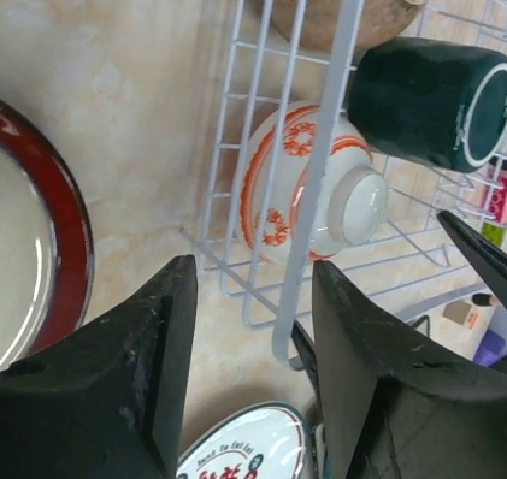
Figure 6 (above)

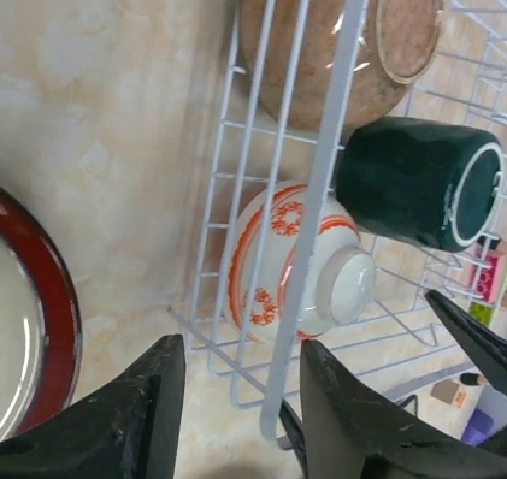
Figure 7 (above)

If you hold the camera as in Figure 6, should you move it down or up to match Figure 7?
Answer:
Up.
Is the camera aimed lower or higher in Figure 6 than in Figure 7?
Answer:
Lower.
